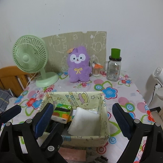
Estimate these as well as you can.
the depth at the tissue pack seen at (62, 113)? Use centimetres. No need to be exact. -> The camera is 24 centimetres from the tissue pack seen at (62, 113).
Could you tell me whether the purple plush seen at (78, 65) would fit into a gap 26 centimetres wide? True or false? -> True
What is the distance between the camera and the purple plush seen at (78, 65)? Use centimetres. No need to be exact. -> 45 centimetres.
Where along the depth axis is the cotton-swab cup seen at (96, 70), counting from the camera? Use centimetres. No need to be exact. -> 50 centimetres from the camera.
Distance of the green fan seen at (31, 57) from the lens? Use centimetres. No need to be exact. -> Around 32 centimetres.
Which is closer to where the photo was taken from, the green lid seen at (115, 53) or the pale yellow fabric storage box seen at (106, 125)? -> The pale yellow fabric storage box, it seems.
